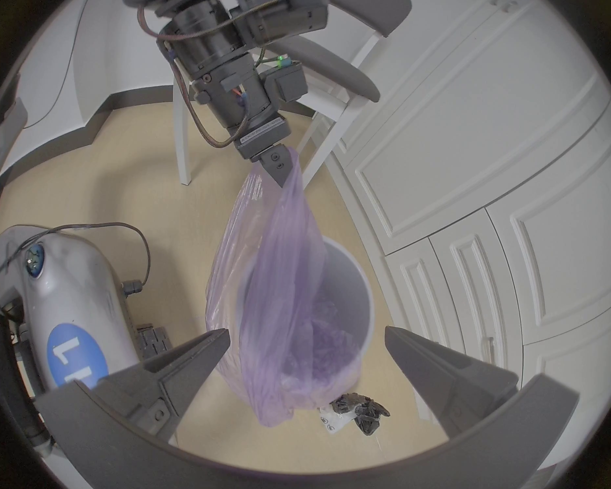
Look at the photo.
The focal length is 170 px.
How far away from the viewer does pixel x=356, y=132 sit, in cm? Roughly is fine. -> 59
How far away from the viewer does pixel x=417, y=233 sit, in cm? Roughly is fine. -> 47
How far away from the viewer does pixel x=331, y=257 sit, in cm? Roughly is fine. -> 31
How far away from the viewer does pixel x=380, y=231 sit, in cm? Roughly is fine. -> 60
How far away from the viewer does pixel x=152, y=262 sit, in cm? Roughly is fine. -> 33
